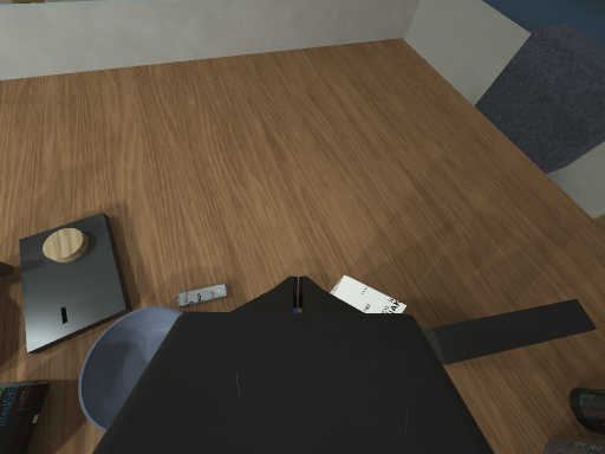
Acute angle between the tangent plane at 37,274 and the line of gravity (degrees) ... 90 degrees
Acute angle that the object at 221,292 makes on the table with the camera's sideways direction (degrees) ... 15 degrees
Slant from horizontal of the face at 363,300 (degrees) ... 48 degrees
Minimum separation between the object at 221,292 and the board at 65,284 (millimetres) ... 68 mm
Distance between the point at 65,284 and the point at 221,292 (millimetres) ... 227 mm
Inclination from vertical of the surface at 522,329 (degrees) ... 90 degrees
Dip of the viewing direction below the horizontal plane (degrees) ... 61 degrees
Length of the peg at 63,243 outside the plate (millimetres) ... 14 mm
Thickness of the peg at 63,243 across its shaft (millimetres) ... 53 mm
